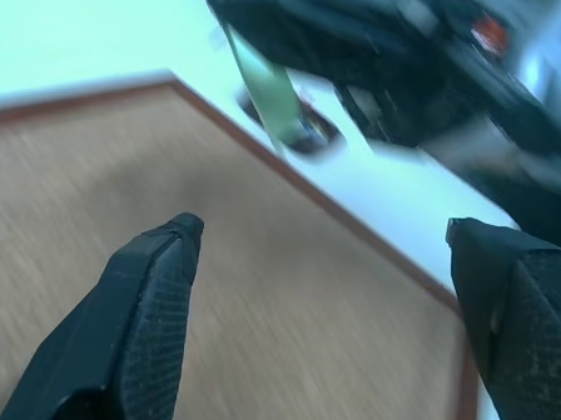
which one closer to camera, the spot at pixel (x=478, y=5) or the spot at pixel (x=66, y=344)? The spot at pixel (x=66, y=344)
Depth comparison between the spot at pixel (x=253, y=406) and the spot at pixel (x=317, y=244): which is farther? The spot at pixel (x=317, y=244)
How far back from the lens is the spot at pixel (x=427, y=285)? 13.4 in
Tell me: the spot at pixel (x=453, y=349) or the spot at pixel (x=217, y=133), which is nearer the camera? The spot at pixel (x=453, y=349)
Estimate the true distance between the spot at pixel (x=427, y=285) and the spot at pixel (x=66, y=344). 12.1 in
